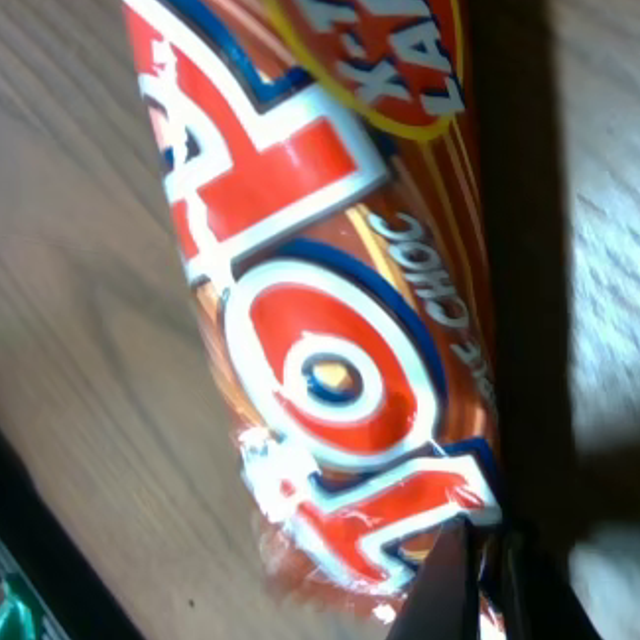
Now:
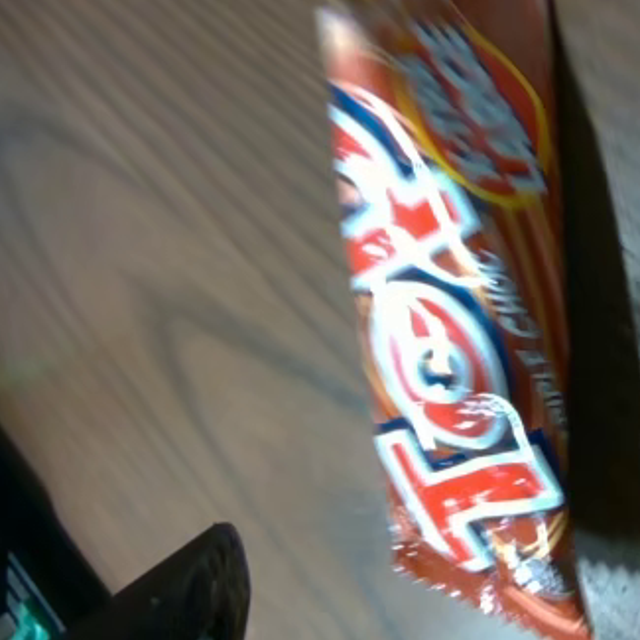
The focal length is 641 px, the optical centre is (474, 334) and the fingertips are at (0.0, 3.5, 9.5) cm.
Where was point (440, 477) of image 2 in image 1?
[340, 502]
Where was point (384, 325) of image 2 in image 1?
[247, 329]
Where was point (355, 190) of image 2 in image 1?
[168, 121]
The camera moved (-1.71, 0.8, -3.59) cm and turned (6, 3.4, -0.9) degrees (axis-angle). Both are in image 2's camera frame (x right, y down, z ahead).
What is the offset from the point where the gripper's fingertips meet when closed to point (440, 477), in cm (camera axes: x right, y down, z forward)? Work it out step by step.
In image 1: (340, 502)
Lens distortion: small
With the camera's turn undone = (340, 502) rotated by (-6, -3.4, 0.9) degrees = (291, 577)
Shift in x = 291 - 440 = -149 px
Pixels from centre = 291 - 474 = -183 px
Depth = (focal length · move right - pixels from centre · move ahead) / shift = (641 · (-1.71) - (-183) · (-3.59)) / (-149) = (-1096.11 - 656.97) / (-149) = -1753.08 / (-149) = 11.8 cm
Right of the camera = (x - centre x) · depth / focal length = (440 - 474) · 11.8 / 641 = -0.6 cm
Down from the camera = (y - centre y) · depth / focal length = (477 - 334) · 11.8 / 641 = 2.6 cm
Offset = (right, down, depth) - fingertips = (-0.6, 2.6, 11.8) - (0.0, 3.5, 9.5) = (-0.6, -0.9, 2.3) cm
Between the fingers? no
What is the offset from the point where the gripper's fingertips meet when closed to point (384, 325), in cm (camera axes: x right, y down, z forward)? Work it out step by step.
In image 1: (247, 329)
Lens distortion: small
With the camera's turn undone = (247, 329) rotated by (-6, -3.4, 0.9) degrees = (202, 393)
Shift in x = 202 - 384 = -182 px
Pixels from centre = 202 - 474 = -272 px
Depth = (focal length · move right - pixels from centre · move ahead) / shift = (641 · (-1.71) - (-272) · (-3.59)) / (-182) = (-1096.11 - 976.48) / (-182) = -2072.59 / (-182) = 11.4 cm
Right of the camera = (x - centre x) · depth / focal length = (384 - 474) · 11.4 / 641 = -1.6 cm
Down from the camera = (y - centre y) · depth / focal length = (325 - 334) · 11.4 / 641 = -0.2 cm
Offset = (right, down, depth) - fingertips = (-1.6, -0.2, 11.4) - (0.0, 3.5, 9.5) = (-1.6, -3.7, 1.9) cm
Between the fingers? no
